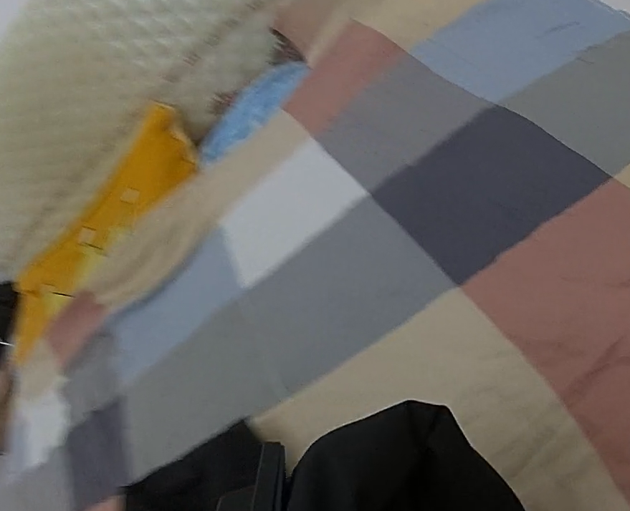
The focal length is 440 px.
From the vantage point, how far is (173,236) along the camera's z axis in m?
0.669

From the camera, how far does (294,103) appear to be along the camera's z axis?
665 millimetres

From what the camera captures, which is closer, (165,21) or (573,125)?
(573,125)

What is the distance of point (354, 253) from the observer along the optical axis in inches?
17.83

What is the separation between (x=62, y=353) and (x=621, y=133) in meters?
0.910

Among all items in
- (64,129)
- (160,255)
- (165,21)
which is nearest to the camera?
(160,255)

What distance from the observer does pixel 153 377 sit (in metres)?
0.553

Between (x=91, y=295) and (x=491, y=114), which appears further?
(x=91, y=295)

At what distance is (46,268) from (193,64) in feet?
1.840

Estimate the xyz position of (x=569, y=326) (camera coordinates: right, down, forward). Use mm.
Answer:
(187, 44, 282)

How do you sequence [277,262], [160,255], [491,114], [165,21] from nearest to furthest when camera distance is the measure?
[491,114], [277,262], [160,255], [165,21]

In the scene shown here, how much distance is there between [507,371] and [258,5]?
790 mm

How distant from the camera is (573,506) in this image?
212mm

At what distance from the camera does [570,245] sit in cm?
31.6

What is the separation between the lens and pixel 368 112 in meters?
0.549

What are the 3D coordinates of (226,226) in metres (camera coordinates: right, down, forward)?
(-0.126, -0.044, 0.626)

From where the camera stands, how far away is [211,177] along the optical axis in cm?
69.1

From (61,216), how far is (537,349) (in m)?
1.047

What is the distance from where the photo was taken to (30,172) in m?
0.880

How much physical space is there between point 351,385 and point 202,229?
0.384 meters

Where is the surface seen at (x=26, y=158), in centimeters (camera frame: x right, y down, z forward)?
(-65.8, -26.1, 85.8)

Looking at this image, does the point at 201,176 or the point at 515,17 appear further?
the point at 201,176

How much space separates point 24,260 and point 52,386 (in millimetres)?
480
